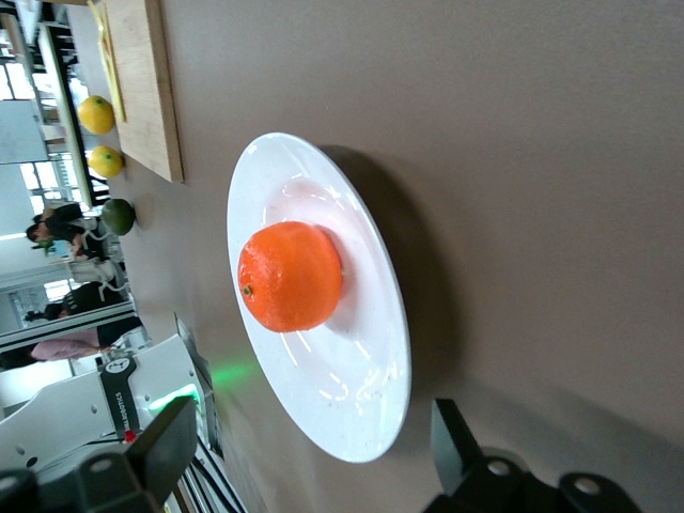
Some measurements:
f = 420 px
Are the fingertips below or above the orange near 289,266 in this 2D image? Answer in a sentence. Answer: In the 2D image, the fingertips are below the orange near 289,266.
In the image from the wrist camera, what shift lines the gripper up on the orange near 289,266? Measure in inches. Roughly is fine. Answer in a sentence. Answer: The lateral and vertical move bringing the gripper in line with the orange near 289,266 is 1 inch left and 2 inches up.
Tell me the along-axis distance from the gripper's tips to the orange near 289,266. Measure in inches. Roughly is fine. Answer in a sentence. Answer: Moving straight along its axis, the tool tip reaches the level of the orange near 289,266 after 3 inches.
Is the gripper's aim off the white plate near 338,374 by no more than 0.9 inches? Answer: Nope.
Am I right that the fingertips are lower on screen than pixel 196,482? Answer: Nope.
